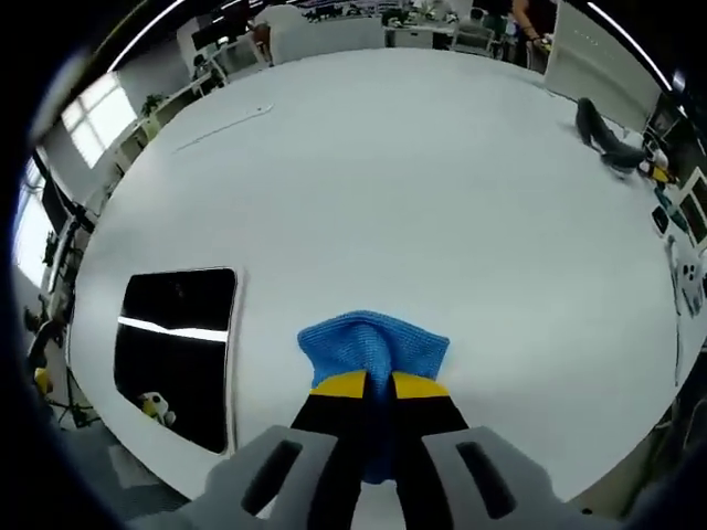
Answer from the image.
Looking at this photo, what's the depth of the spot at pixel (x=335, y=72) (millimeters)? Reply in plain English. From the viewpoint of this photo, the spot at pixel (x=335, y=72) is 401 mm away.
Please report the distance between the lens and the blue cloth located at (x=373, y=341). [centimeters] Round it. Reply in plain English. Along the camera's viewing axis, the blue cloth located at (x=373, y=341) is 10 cm out.
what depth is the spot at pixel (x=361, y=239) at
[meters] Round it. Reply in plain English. In this image, the depth of the spot at pixel (x=361, y=239) is roughly 0.18 m.
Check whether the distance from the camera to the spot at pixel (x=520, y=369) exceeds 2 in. Yes
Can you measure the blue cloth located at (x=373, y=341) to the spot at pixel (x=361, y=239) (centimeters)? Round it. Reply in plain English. The distance of the blue cloth located at (x=373, y=341) from the spot at pixel (x=361, y=239) is about 9 cm.
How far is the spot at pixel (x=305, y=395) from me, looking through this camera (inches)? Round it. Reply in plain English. The distance between the lens and the spot at pixel (x=305, y=395) is 5 in.
